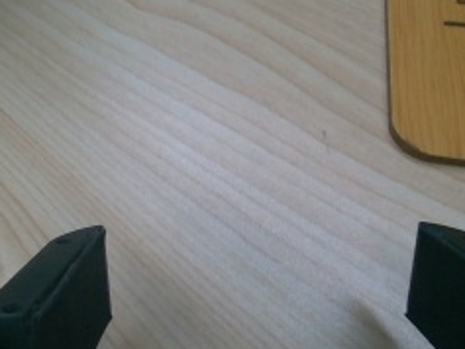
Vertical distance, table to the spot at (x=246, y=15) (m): 0.000
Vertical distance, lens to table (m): 0.111
